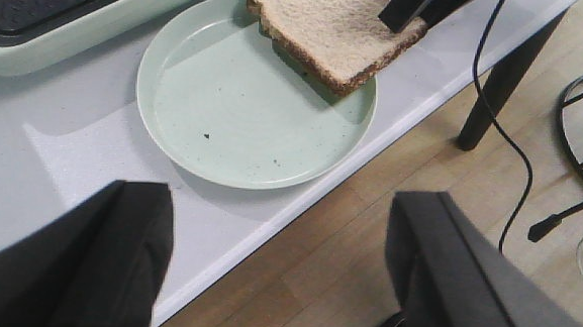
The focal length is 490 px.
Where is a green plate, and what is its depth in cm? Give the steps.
Position in the image: (232, 109)
Edges: (153, 41), (338, 162)
Size in pixels = sqrt((338 - 153)^2 + (162 - 41)^2) = 221 px
Actual size ≈ 17.6 cm
Depth = focal length * actual size / size in pixels = 490 * 17.6 / 221 = 39.0 cm
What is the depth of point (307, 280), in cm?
110.6
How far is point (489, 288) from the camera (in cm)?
8.0
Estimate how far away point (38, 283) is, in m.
0.07
